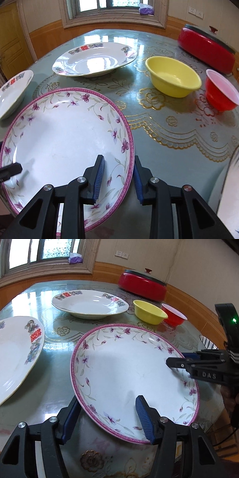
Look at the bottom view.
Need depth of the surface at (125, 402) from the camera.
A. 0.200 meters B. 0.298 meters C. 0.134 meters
C

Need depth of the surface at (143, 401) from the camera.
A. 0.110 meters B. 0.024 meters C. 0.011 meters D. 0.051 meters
A

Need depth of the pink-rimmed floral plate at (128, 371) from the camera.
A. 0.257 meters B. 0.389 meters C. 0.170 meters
C

